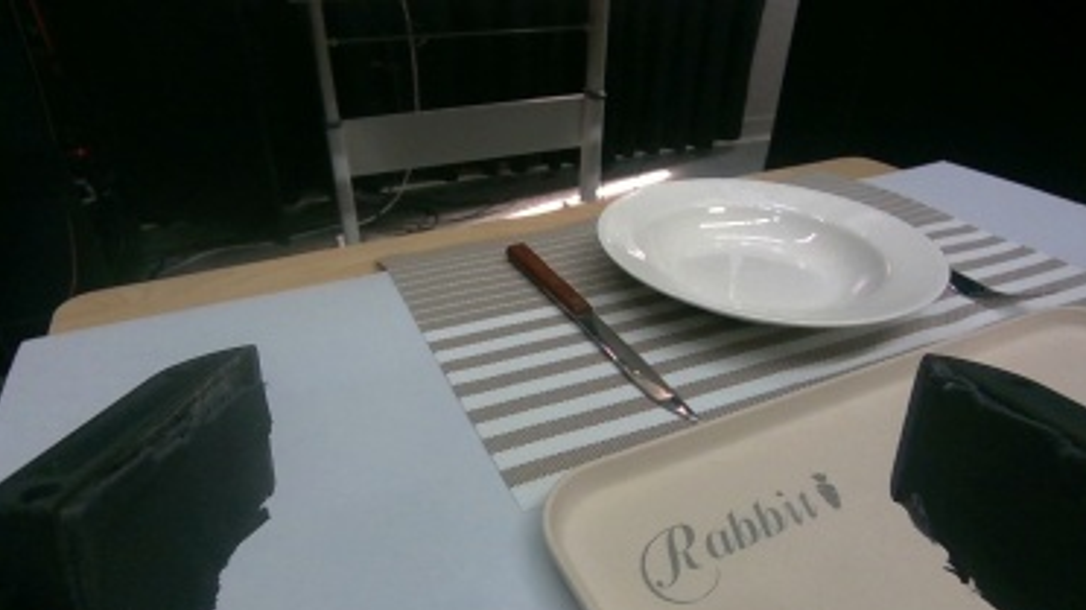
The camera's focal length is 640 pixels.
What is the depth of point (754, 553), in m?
0.244
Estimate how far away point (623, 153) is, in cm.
254.2
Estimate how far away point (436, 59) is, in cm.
193.1
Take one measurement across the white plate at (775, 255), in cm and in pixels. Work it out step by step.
Physical span ≈ 20.5 cm
Opposite edges: (601, 231), (948, 275)
Apparent span = √((948 - 601)² + (275 - 231)²) = 350 px
